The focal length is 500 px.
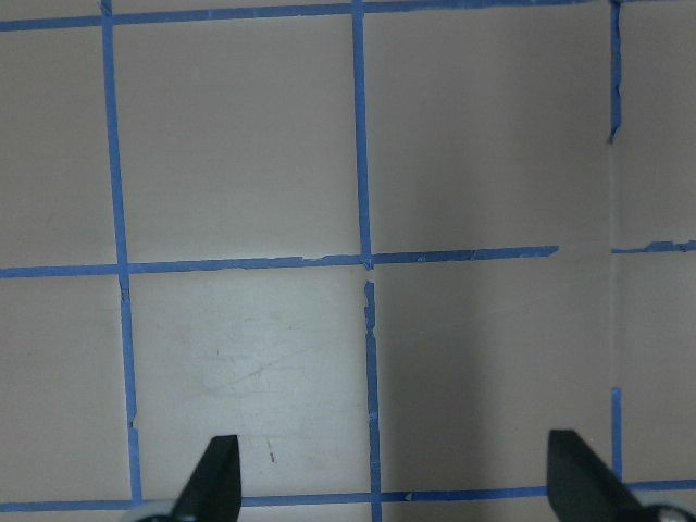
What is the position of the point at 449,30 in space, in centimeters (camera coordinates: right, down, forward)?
(9.4, -22.1, 48.0)

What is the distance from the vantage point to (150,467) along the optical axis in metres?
0.51

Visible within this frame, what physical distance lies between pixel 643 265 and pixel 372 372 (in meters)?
0.28

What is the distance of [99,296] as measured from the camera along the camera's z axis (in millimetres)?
497

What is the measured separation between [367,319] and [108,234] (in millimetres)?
267

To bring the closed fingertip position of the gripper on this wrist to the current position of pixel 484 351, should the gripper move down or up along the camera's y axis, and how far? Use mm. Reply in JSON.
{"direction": "down", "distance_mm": 30}

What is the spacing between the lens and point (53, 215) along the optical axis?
493mm

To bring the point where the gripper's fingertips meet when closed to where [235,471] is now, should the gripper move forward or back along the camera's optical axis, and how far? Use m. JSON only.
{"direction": "back", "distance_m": 0.019}

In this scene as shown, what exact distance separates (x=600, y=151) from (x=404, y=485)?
381mm

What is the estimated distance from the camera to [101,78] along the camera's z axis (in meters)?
0.48

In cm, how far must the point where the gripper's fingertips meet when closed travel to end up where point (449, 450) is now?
37.7

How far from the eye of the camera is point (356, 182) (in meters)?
0.49

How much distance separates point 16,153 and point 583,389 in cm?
60.2

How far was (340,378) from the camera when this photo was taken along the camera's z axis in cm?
50.0

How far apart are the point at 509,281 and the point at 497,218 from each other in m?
0.06

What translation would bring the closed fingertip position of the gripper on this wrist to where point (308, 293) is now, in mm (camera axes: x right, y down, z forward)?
(-54, -28, 335)

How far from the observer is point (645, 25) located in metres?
0.48

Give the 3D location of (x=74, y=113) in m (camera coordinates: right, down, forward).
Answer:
(-0.267, -0.145, 0.487)

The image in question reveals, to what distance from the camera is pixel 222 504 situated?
12.6 cm

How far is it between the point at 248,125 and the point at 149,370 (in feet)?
0.85

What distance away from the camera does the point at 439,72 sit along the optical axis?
1.582ft

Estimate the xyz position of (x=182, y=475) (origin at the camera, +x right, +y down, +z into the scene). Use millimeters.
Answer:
(-170, 214, 507)
